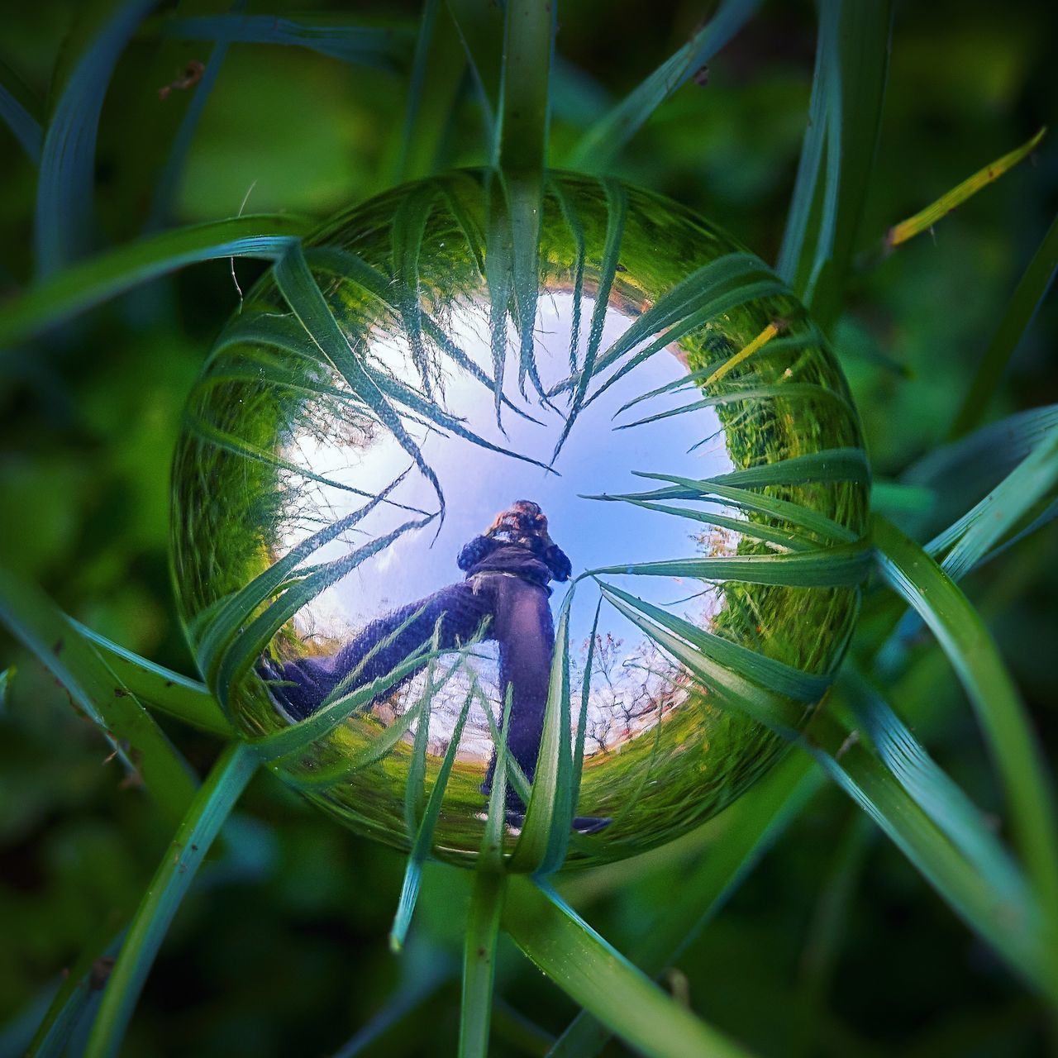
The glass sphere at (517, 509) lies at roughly 0.216 m from the camera.
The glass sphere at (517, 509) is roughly 0.100 m across.
